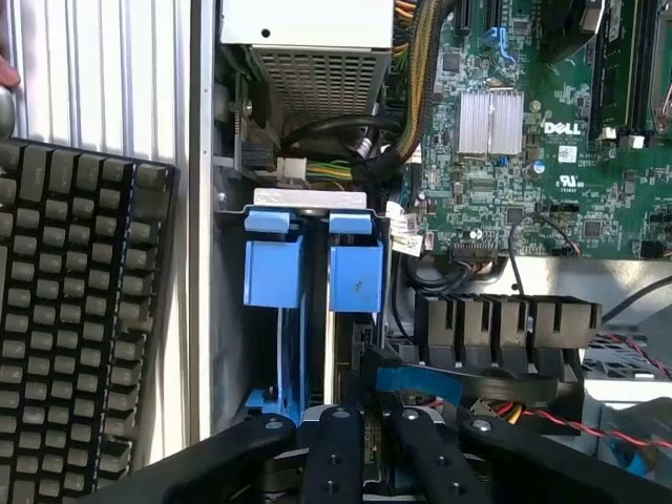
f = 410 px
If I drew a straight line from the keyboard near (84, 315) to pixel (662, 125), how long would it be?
43.9 cm
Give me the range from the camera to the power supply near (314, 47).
15.0 cm
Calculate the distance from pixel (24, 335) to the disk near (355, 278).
27.5 cm
